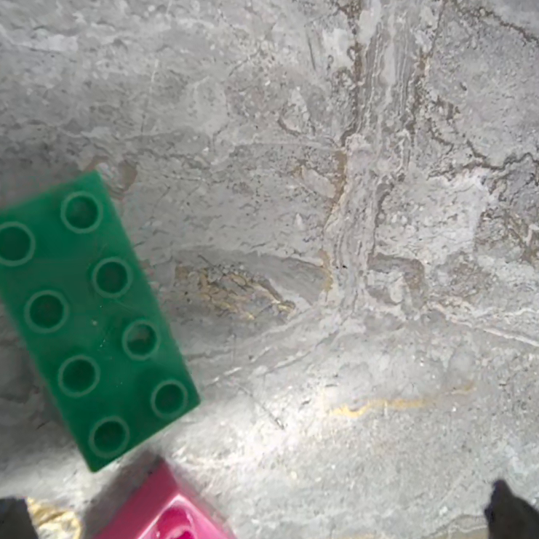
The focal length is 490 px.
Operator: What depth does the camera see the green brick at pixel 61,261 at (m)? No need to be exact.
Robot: 0.12
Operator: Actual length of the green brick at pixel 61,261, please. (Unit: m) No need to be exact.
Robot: 0.06
